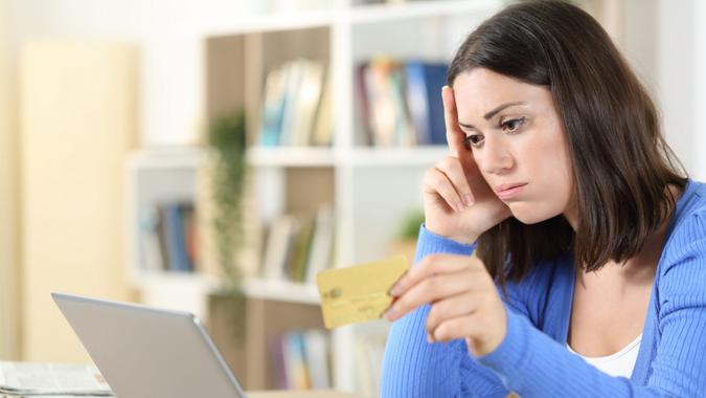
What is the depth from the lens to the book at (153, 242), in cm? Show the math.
Opposite edges: (147, 208), (156, 271)
Actual size parallel to the image plane ≈ 25.7 cm
Apparent size = √((156 - 147)² + (271 - 208)²) = 64 px
Focal length ≈ 1020 px
Distance from the camera = focal length × actual size / apparent size = 1020 × 25.7 / 64 = 409.6 cm
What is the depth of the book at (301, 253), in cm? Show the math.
Opposite edges: (306, 219), (294, 281)
Actual size parallel to the image plane ≈ 22.5 cm
Apparent size = √((306 - 294)² + (281 - 219)²) = 63 px
Distance from the camera = focal length × actual size / apparent size = 1020 × 22.5 / 63 = 364.3 cm
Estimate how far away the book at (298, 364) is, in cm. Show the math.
Opposite edges: (290, 332), (300, 389)
Actual size parallel to the image plane ≈ 21.0 cm
Apparent size = √((300 - 290)² + (389 - 332)²) = 58 px
Distance from the camera = focal length × actual size / apparent size = 1020 × 21.0 / 58 = 369.3 cm
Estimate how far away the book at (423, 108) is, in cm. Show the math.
Opposite edges: (425, 61), (423, 145)
Actual size parallel to the image plane ≈ 26.6 cm
Apparent size = √((425 - 423)² + (145 - 61)²) = 84 px
Distance from the camera = focal length × actual size / apparent size = 1020 × 26.6 / 84 = 323.0 cm
